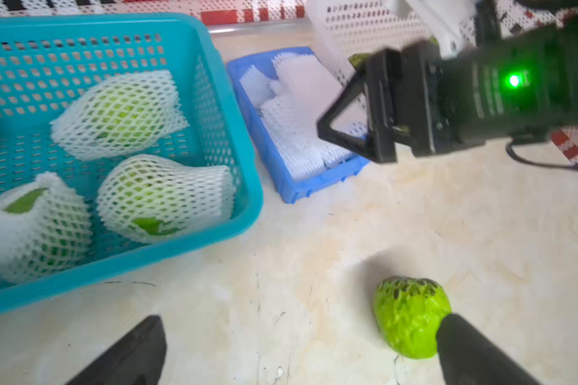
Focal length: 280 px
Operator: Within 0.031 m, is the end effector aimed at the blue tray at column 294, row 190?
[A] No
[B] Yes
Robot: A
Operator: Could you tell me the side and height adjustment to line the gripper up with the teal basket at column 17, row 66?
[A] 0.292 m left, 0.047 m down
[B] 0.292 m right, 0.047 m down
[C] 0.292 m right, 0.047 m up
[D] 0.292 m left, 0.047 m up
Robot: D
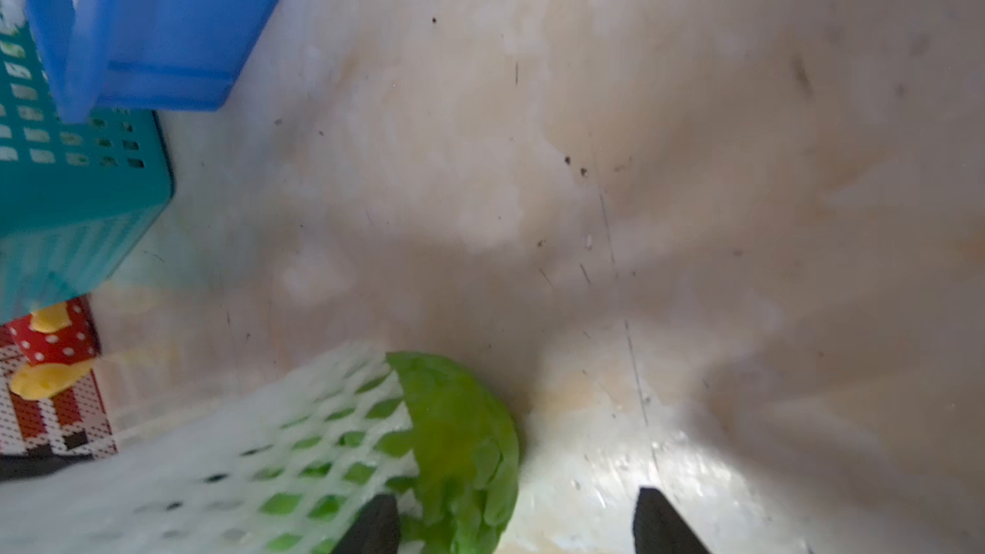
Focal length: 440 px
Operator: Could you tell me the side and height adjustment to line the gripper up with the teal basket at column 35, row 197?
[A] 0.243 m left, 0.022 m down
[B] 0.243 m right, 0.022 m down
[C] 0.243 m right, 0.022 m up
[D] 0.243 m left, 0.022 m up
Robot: D
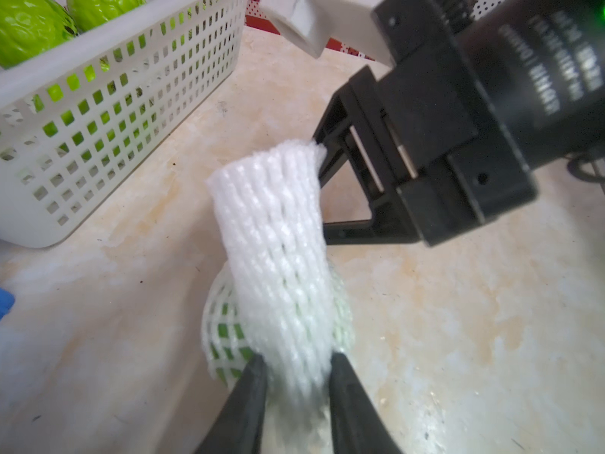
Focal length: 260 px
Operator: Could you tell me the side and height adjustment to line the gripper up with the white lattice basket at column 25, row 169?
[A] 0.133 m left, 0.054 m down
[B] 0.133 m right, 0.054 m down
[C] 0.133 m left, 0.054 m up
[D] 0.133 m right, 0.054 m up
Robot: C
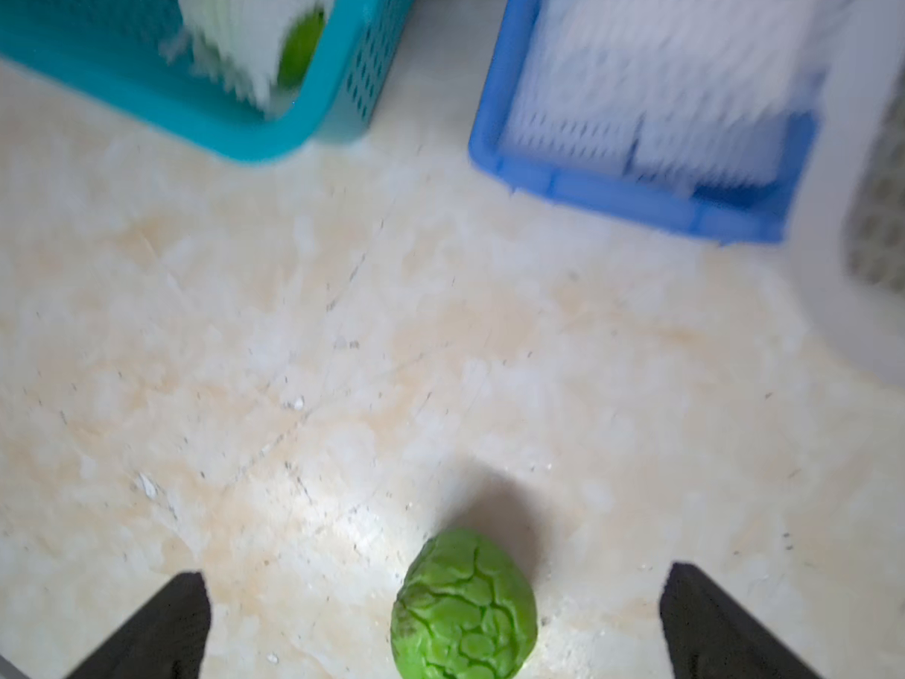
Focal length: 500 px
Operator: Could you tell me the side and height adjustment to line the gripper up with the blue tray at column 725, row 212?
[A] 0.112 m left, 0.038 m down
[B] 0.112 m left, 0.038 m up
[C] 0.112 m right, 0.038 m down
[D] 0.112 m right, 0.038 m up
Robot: D
